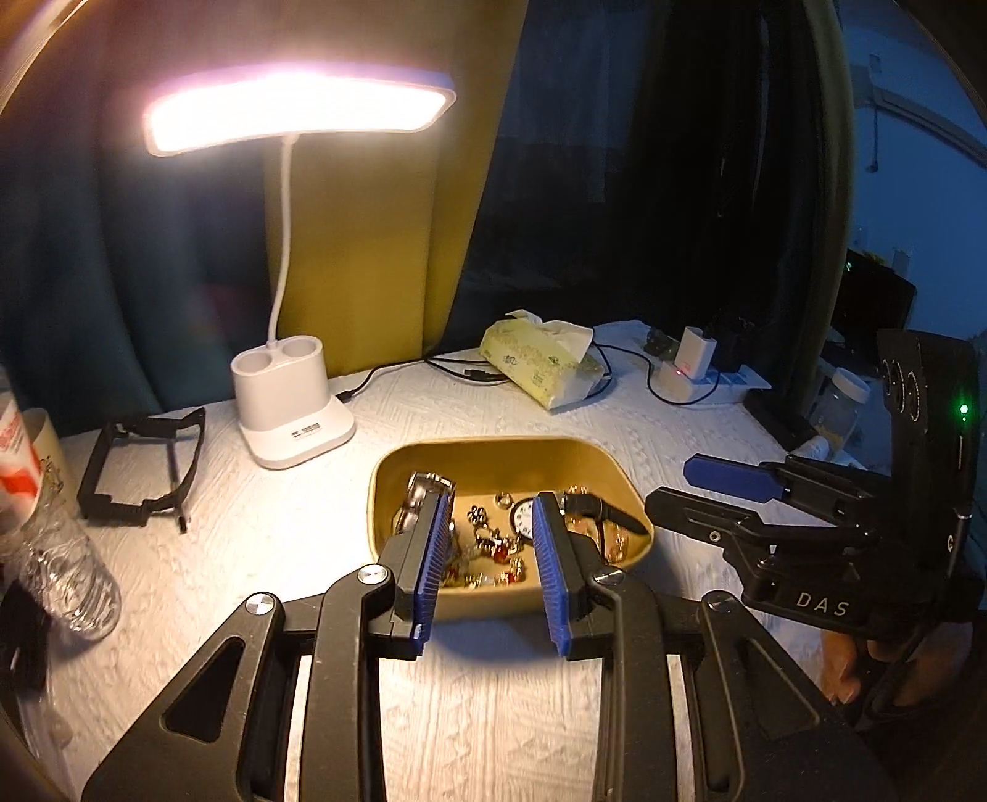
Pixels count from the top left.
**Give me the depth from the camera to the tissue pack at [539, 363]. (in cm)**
Roughly 38.1 centimetres

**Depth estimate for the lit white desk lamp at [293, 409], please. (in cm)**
Roughly 31.2 centimetres

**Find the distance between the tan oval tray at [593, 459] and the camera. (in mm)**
Roughly 268 millimetres

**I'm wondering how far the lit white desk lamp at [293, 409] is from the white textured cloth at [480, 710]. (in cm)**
Roughly 28.2 centimetres

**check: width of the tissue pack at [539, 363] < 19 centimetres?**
Yes

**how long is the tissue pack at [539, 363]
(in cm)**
Roughly 13.4 centimetres

